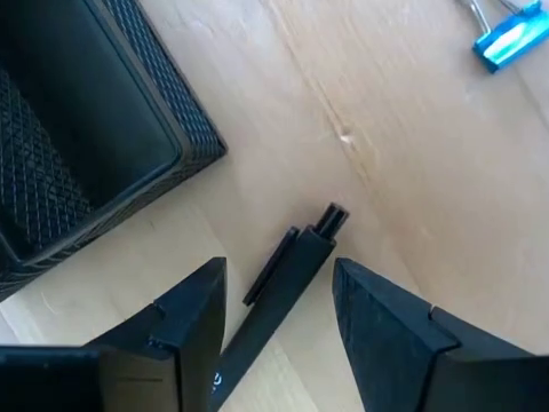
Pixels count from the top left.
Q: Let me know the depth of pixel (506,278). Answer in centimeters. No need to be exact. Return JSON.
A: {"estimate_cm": 11}
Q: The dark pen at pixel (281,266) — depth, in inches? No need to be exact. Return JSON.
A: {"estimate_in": 4}
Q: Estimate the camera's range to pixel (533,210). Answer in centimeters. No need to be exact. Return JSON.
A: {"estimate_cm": 10}
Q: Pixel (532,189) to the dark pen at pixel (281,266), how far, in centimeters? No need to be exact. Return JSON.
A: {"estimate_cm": 7}
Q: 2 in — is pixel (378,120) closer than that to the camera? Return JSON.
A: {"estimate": false}
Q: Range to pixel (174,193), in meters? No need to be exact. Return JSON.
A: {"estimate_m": 0.11}
